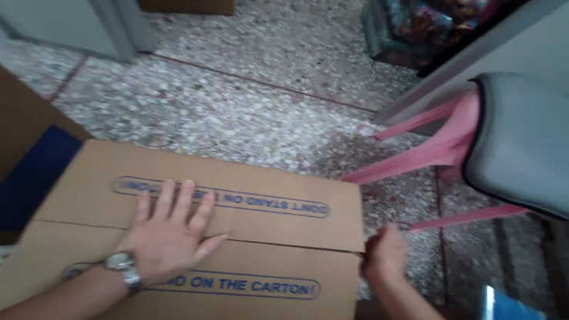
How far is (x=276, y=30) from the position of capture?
96.7 centimetres

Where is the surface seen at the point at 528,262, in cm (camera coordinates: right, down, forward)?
(87.8, 49.1, 81.1)

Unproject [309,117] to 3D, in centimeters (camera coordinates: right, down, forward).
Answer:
(8.8, -18.9, 83.7)

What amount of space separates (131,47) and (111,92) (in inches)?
6.99

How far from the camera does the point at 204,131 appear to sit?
2.366 feet

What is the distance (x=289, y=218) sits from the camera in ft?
1.169

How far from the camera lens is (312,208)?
1.219ft

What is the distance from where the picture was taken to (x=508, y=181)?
0.365m

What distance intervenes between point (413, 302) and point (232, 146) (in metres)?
0.611

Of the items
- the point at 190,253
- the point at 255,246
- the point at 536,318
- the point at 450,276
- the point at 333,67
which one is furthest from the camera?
the point at 333,67

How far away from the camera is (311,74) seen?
921 mm

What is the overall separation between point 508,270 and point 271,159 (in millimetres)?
961

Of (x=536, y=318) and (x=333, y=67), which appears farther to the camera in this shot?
(x=333, y=67)

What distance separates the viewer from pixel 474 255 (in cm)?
76.6

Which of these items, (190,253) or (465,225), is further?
(465,225)

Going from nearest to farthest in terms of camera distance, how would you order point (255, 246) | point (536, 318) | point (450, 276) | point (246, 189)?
point (255, 246) < point (246, 189) < point (536, 318) < point (450, 276)

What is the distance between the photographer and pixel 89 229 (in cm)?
28.2

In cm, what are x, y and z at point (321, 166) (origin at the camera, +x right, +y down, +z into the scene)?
(12.0, 2.8, 76.5)

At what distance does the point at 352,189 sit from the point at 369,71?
2.785 ft

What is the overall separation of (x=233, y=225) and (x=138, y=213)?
0.120 m

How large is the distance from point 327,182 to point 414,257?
0.570m

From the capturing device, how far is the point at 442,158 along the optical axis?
45.0 cm
